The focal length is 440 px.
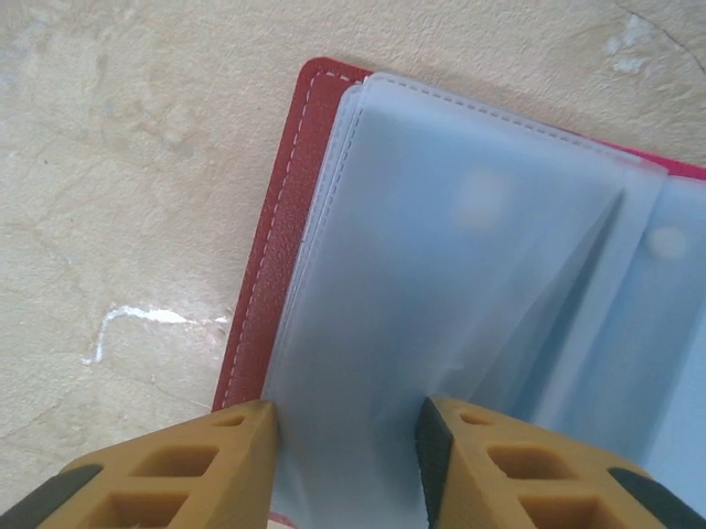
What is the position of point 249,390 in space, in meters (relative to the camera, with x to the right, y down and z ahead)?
(-0.022, 0.029, 0.097)

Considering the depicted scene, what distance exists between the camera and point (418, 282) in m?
0.08

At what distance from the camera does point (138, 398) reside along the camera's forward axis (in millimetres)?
108

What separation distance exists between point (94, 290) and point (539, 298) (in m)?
0.10

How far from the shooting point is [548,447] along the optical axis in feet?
0.23

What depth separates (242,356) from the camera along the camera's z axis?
0.10 meters

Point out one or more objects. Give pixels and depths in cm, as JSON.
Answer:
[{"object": "holder", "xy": [276, 241], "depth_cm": 9.2}]

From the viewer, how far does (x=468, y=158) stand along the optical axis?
7.8 centimetres

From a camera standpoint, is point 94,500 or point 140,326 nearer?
point 94,500

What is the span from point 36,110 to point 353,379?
0.320 ft

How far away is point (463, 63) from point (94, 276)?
0.324 ft

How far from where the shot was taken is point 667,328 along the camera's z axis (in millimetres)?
82

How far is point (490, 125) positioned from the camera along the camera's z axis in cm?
7.8

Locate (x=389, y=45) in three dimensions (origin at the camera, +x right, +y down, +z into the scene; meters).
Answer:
(0.008, -0.046, 0.092)

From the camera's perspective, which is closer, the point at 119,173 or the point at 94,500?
the point at 94,500

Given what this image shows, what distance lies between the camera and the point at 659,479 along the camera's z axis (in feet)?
0.29
